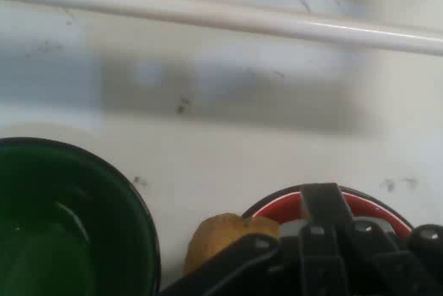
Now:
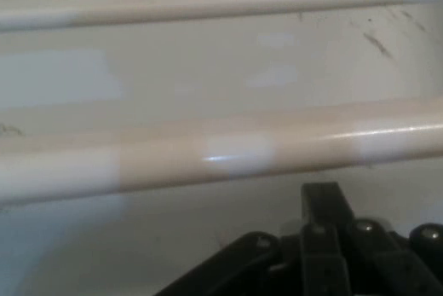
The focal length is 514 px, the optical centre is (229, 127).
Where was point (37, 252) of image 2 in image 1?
[67, 78]
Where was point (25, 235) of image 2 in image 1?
[60, 67]
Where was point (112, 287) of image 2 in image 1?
[110, 107]
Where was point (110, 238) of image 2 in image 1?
[113, 80]
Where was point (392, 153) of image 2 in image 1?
[276, 30]
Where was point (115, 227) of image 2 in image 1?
[117, 75]
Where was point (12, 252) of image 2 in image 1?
[51, 74]
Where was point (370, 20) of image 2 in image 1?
out of view
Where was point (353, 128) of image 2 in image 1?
[260, 13]
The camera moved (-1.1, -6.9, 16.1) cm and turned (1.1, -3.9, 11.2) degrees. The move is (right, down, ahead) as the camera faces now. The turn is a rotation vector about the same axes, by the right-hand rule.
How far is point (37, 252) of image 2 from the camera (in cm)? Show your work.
In image 1: (67, 78)
Lens distortion: small
With the camera's turn undone = (67, 78) rotated by (-1.1, 3.9, -11.2) degrees = (99, 117)
Disparity in y = 117 - 252 = -135 px
Pixels from centre = 117 - 127 = -10 px
Depth = (focal length * move down - pixels from centre * move ahead) / disparity = (514 * (-6.9) - (-10) * 16.1) / (-135) = (-3546.6 - (-161)) / (-135) = -3385.6 / (-135) = 25.1 cm
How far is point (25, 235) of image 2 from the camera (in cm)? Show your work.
In image 1: (60, 67)
Lens distortion: small
With the camera's turn undone = (60, 67) rotated by (-1.1, 3.9, -11.2) degrees = (91, 108)
Disparity in y = 108 - 235 = -127 px
Pixels from centre = 108 - 127 = -19 px
Depth = (focal length * move down - pixels from centre * move ahead) / disparity = (514 * (-6.9) - (-19) * 16.1) / (-127) = (-3546.6 - (-305.9)) / (-127) = -3240.7 / (-127) = 25.5 cm
